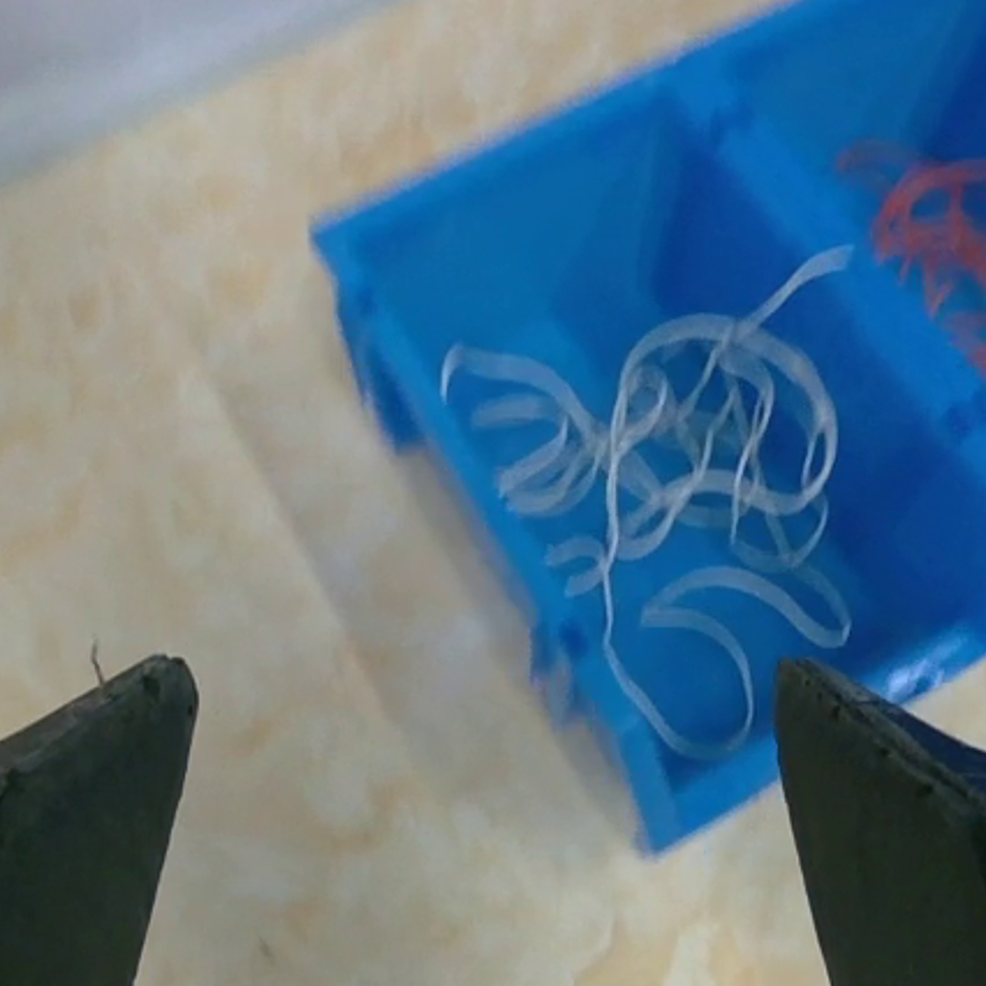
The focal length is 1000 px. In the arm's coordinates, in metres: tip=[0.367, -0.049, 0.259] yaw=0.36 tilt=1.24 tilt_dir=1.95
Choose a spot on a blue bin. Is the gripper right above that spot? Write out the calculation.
Blue bin: pixel (623, 223)
Spot straight below the gripper: (523, 838)
Offset right in the image ~ 0.046 m
Offset up in the image ~ 0.239 m
Image right, in the arm's axes = (cos(yaw), sin(yaw)) = (cos(0.36), sin(0.36)) = (0.936, 0.352)
Image up, in the arm's axes = (-sin(yaw), cos(yaw)) = (-0.352, 0.936)
Move = offset right * image right + offset up * image up = 0.046 * (0.936, 0.352) + 0.239 * (-0.352, 0.936) = (-0.041, 0.240) m
Target = tip + move = (0.367, -0.049) + (-0.041, 0.240) = (0.326, 0.191) m
Length of the move = sqrt((-0.041)**2 + 0.240**2) = 0.243 m
Lined up (within 0.02 m)? 0.243 >= 0.02, so no
